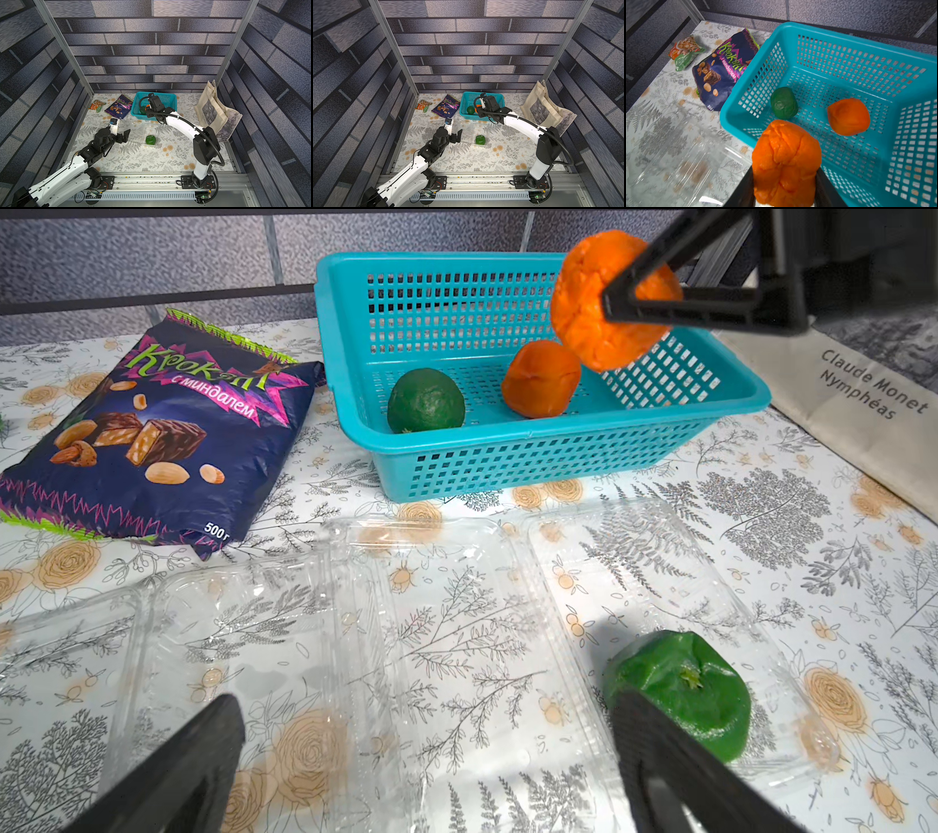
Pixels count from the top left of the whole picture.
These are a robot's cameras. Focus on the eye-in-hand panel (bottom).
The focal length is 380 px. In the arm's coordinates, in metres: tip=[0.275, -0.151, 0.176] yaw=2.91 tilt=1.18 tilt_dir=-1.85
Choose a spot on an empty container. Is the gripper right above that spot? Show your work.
Empty container: at (250, 620)
Going straight down, the gripper lands at: (395, 782)
Gap right in the image ~ -0.105 m
Gap up in the image ~ 0.086 m
Image right, in the arm's axes = (cos(yaw), sin(yaw)) = (cos(2.91), sin(2.91)) = (-0.973, 0.230)
Image up, in the arm's axes = (-sin(yaw), cos(yaw)) = (-0.230, -0.973)
Move = gap right * image right + gap up * image up = -0.105 * (-0.973, 0.230) + 0.086 * (-0.230, -0.973) = (0.082, -0.108) m
Target = tip + move = (0.275, -0.151) + (0.082, -0.108) = (0.357, -0.259) m
Length of the move = sqrt(0.082**2 + (-0.108)**2) = 0.136 m
Lined up (within 0.02 m)? 0.136 >= 0.02, so no
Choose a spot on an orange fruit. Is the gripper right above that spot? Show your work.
Orange fruit: at (579, 272)
Going straight down, the gripper lands at: (395, 782)
Gap right in the image ~ 0.078 m
Gap up in the image ~ 0.183 m
Image right, in the arm's axes = (cos(yaw), sin(yaw)) = (cos(2.91), sin(2.91)) = (-0.973, 0.230)
Image up, in the arm's axes = (-sin(yaw), cos(yaw)) = (-0.230, -0.973)
Move = gap right * image right + gap up * image up = 0.078 * (-0.973, 0.230) + 0.183 * (-0.230, -0.973) = (-0.118, -0.160) m
Target = tip + move = (0.275, -0.151) + (-0.118, -0.160) = (0.157, -0.311) m
Length of the move = sqrt((-0.118)**2 + (-0.160)**2) = 0.199 m
Lined up (within 0.02 m)? 0.199 >= 0.02, so no
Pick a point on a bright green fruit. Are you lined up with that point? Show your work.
Bright green fruit: at (678, 695)
Going straight down, the gripper lands at: (395, 782)
Gap right in the image ~ 0.147 m
Gap up in the image ~ 0.032 m
Image right, in the arm's axes = (cos(yaw), sin(yaw)) = (cos(2.91), sin(2.91)) = (-0.973, 0.230)
Image up, in the arm's axes = (-sin(yaw), cos(yaw)) = (-0.230, -0.973)
Move = gap right * image right + gap up * image up = 0.147 * (-0.973, 0.230) + 0.032 * (-0.230, -0.973) = (-0.150, 0.003) m
Target = tip + move = (0.275, -0.151) + (-0.150, 0.003) = (0.125, -0.148) m
Length of the move = sqrt((-0.150)**2 + 0.003**2) = 0.150 m
Lined up (within 0.02 m)? 0.150 >= 0.02, so no
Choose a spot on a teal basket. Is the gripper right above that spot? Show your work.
Teal basket: at (549, 461)
Going straight down, the gripper lands at: (395, 782)
Gap right in the image ~ 0.119 m
Gap up in the image ~ 0.205 m
Image right, in the arm's axes = (cos(yaw), sin(yaw)) = (cos(2.91), sin(2.91)) = (-0.973, 0.230)
Image up, in the arm's axes = (-sin(yaw), cos(yaw)) = (-0.230, -0.973)
Move = gap right * image right + gap up * image up = 0.119 * (-0.973, 0.230) + 0.205 * (-0.230, -0.973) = (-0.163, -0.172) m
Target = tip + move = (0.275, -0.151) + (-0.163, -0.172) = (0.112, -0.323) m
Length of the move = sqrt((-0.163)**2 + (-0.172)**2) = 0.237 m
Lined up (within 0.02 m)? 0.237 >= 0.02, so no
